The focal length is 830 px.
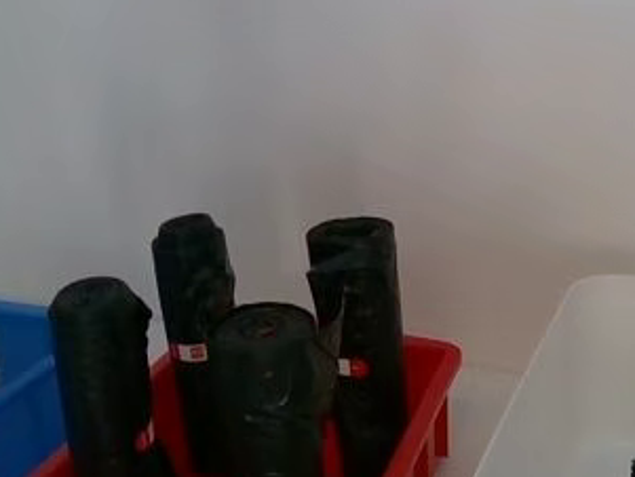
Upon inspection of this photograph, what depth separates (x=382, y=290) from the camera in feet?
1.447

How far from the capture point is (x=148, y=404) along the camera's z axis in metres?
0.407

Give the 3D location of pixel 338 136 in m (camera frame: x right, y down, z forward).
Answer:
(0.016, -0.073, 0.598)

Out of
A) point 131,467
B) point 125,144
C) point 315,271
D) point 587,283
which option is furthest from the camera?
point 125,144

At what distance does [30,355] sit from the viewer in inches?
23.69

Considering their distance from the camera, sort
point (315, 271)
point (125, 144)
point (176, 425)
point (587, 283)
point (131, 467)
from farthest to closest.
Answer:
point (125, 144) → point (176, 425) → point (587, 283) → point (315, 271) → point (131, 467)

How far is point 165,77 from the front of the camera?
2.096 feet

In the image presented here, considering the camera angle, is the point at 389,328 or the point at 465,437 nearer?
the point at 389,328

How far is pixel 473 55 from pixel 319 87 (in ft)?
0.375

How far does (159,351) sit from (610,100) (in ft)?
1.306

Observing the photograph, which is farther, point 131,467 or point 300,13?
point 300,13

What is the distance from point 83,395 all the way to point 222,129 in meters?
0.291

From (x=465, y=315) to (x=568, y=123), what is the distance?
165mm

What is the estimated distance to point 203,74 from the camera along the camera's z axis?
2.050 ft

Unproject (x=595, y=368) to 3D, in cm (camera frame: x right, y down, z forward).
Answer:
(17.1, 8.0, 49.2)

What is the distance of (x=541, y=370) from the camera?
40.7cm

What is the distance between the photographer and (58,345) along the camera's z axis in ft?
1.266

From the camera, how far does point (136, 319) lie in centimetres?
38.9

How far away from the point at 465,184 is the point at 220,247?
18.7 cm

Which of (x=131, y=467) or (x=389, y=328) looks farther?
(x=389, y=328)

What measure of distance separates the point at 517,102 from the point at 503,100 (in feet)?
0.033

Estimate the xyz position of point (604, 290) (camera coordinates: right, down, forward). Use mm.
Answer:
(172, 31, 480)

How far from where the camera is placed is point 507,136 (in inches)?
21.48
